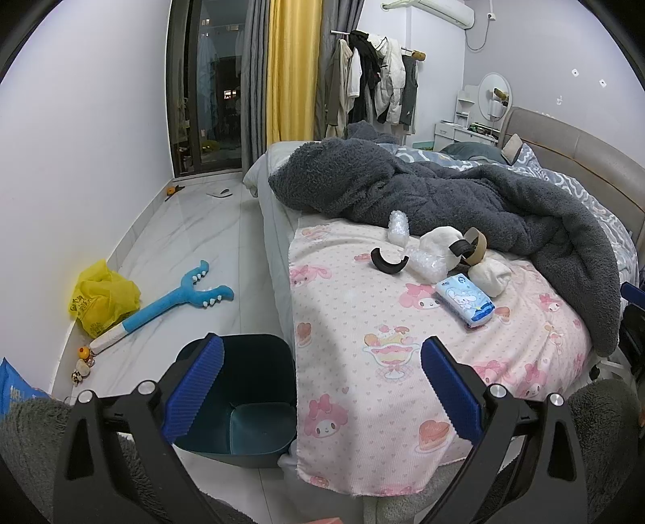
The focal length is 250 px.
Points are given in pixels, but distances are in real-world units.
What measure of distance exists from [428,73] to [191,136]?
2426 mm

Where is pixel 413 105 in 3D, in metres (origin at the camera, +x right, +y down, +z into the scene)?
(0.804, -1.398, 1.705)

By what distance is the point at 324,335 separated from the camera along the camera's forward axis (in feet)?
0.897

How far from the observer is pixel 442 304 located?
0.277 metres

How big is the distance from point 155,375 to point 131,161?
1.341 meters

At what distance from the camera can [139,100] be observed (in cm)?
105.8

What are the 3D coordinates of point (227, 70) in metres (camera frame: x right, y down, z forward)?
(-0.872, -1.838, 1.651)

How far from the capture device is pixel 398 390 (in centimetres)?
20.3

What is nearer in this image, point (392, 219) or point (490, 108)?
point (392, 219)

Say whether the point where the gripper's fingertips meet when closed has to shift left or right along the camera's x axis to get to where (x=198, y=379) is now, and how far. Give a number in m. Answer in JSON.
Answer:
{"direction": "left", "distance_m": 0.048}

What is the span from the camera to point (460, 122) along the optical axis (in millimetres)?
2046

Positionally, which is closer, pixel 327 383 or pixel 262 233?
pixel 327 383

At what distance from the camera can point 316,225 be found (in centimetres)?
44.3

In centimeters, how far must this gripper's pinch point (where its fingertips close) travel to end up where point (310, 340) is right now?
17.4

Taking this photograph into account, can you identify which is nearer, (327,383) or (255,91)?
(327,383)

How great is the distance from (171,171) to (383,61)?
2.125 m

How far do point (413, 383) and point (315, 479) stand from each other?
0.533 feet

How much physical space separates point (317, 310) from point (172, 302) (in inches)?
30.25

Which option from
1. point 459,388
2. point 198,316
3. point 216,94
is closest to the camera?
point 459,388

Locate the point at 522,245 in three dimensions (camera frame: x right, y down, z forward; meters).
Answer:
(0.426, -0.046, 0.395)

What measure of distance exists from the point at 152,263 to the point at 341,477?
4.118ft

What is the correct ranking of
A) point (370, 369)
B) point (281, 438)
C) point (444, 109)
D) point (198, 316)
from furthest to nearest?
point (444, 109), point (198, 316), point (281, 438), point (370, 369)

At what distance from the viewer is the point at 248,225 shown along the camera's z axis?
135.7 cm

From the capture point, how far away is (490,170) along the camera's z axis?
488 mm

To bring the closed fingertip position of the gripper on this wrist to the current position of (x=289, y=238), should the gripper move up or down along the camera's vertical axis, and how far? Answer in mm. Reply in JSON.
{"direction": "up", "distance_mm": 87}

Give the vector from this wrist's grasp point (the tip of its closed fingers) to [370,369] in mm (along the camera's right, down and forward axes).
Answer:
(48, 64, 92)

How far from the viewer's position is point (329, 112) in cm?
165.4
